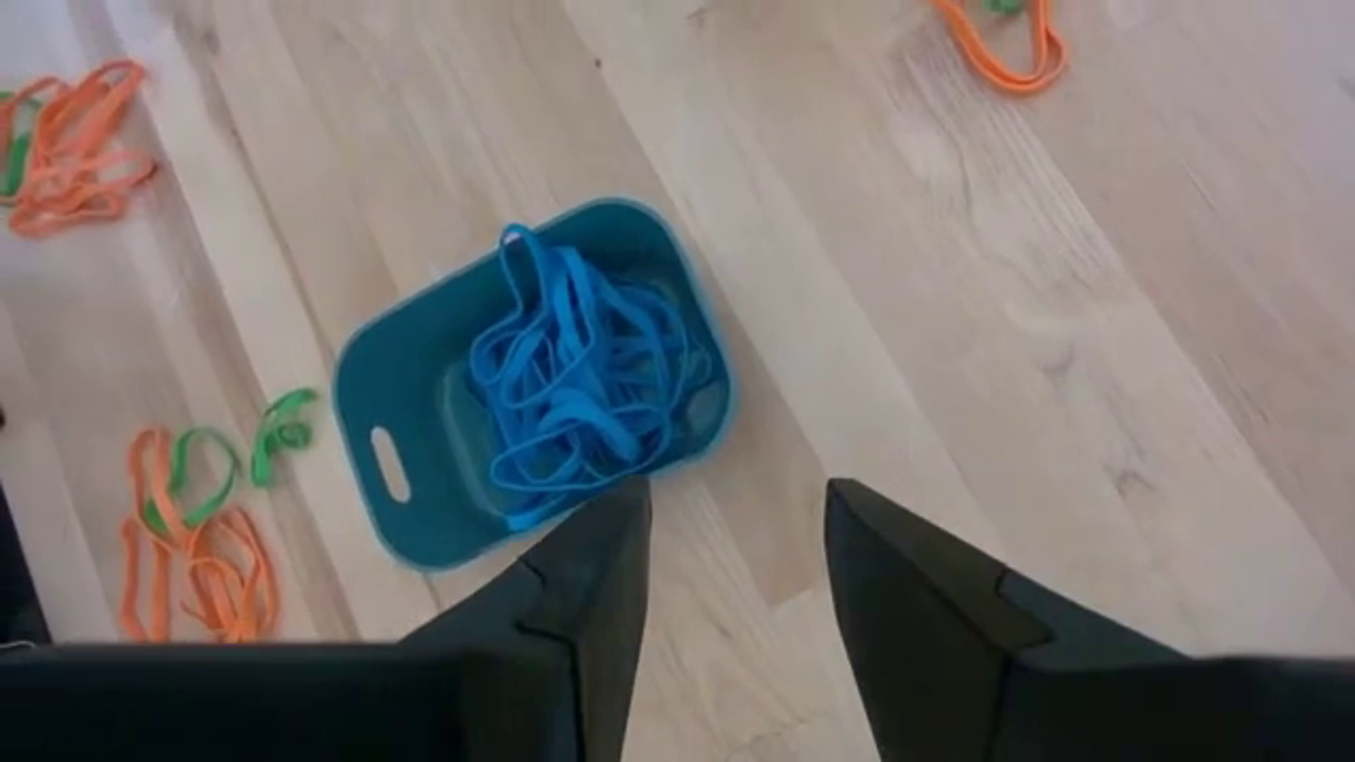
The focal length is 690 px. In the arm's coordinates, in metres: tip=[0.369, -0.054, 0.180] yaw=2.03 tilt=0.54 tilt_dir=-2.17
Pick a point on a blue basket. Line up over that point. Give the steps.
Blue basket: pixel (538, 382)
Going straight down, the gripper lands at: (829, 472)
Gap right in the picture ≈ -0.117 m
Gap up in the picture ≈ 0.038 m
Picture right, in the arm's axes = (cos(yaw), sin(yaw)) = (cos(2.03), sin(2.03)) = (-0.443, 0.896)
Picture up, in the arm's axes = (-sin(yaw), cos(yaw)) = (-0.896, -0.443)
Move = gap right × picture right + gap up × picture up = -0.117 × (-0.443, 0.896) + 0.038 × (-0.896, -0.443) = (0.018, -0.122) m
Goal = tip + move = (0.369, -0.054) + (0.018, -0.122) = (0.387, -0.176) m
Length of the move = √(0.018² + (-0.122)²) = 0.123 m
Lined up already (within 0.02 m)? 0.123 ≥ 0.02, so no
